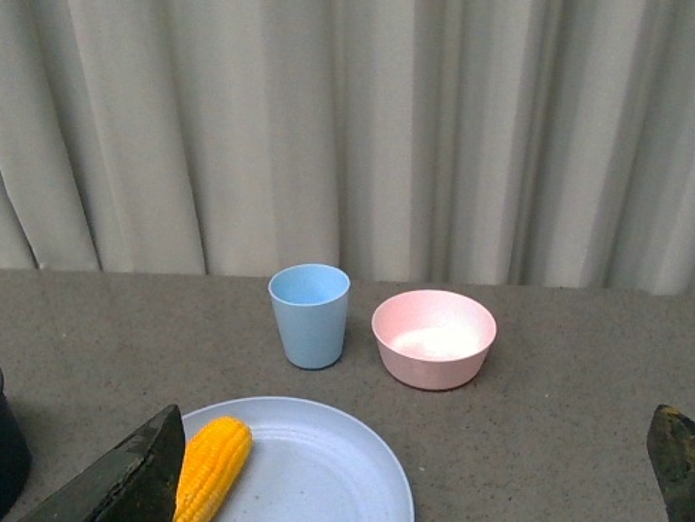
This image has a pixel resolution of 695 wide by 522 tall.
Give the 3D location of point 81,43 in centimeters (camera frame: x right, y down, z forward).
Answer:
(-26.9, -22.0, 58.9)

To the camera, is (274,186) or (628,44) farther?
(274,186)

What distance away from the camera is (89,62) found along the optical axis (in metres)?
0.596

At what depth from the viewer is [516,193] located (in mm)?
656

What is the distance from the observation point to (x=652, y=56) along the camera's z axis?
1.937ft

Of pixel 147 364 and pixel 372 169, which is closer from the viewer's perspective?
pixel 147 364

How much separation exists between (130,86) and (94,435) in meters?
0.358

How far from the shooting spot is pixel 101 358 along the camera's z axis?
57.7 centimetres

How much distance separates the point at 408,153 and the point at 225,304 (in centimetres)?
27.0

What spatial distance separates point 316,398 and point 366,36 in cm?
37.3

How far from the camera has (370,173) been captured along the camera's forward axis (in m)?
0.669

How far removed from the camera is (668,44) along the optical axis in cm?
59.2

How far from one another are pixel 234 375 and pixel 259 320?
9.7 cm

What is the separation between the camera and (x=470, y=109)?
2.096 ft

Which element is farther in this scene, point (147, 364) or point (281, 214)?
point (281, 214)

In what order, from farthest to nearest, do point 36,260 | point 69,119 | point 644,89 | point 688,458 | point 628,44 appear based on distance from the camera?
point 36,260 > point 69,119 > point 644,89 > point 628,44 > point 688,458

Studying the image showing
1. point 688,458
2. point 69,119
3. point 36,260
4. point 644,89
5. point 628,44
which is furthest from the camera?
point 36,260

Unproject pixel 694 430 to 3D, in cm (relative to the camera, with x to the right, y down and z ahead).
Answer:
(5.5, 2.7, 8.7)

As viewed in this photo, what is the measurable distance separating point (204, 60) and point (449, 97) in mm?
269

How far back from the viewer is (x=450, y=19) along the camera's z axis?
601 mm

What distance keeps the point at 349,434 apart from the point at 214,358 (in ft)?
0.630

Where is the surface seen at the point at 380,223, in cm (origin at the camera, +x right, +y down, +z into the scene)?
(4.1, -4.5, 68.9)

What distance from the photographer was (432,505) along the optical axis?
0.407 meters
